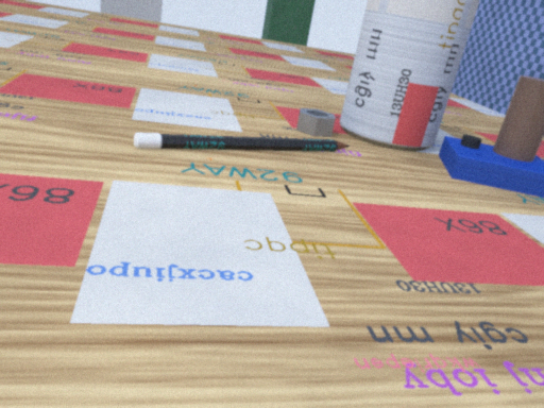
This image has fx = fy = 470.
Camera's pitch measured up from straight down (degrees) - 67 deg
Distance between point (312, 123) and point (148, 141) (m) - 0.13m
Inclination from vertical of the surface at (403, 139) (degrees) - 1 deg
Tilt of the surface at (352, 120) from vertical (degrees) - 0 deg
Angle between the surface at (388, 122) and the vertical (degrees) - 0 deg
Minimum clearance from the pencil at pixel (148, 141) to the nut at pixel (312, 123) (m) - 0.03m
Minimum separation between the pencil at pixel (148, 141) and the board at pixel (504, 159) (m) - 0.07m
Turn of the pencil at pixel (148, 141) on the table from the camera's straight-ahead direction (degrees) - 60 deg
